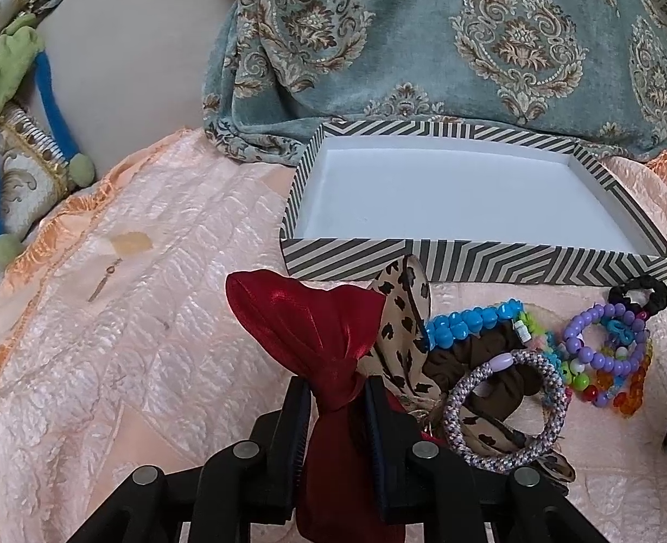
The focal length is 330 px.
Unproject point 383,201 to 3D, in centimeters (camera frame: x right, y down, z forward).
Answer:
(4.5, -6.3, 29.3)

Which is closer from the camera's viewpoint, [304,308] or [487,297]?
[304,308]

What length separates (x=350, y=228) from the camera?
270 mm

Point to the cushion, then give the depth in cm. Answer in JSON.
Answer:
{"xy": [448, 33], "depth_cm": 36.0}

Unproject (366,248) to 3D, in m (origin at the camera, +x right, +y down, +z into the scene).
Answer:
(0.020, -0.014, 0.201)

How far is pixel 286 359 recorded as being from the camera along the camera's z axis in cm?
11.1

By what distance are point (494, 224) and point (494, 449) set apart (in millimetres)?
201

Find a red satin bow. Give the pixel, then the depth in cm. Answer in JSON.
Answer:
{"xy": [307, 327], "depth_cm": 11.2}

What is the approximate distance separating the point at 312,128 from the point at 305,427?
1.307ft

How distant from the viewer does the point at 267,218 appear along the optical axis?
0.951 ft

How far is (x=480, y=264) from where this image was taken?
200 mm

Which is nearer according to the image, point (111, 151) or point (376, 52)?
point (376, 52)

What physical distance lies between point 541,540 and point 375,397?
0.066 meters

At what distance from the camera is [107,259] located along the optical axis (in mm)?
288

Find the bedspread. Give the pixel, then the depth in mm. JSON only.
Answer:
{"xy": [122, 370], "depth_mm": 157}

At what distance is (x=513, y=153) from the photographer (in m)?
0.354

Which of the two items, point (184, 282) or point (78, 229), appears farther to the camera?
point (78, 229)

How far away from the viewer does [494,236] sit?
24.8cm

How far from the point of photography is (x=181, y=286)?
0.208 meters

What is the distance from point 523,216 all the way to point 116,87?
2.315 ft
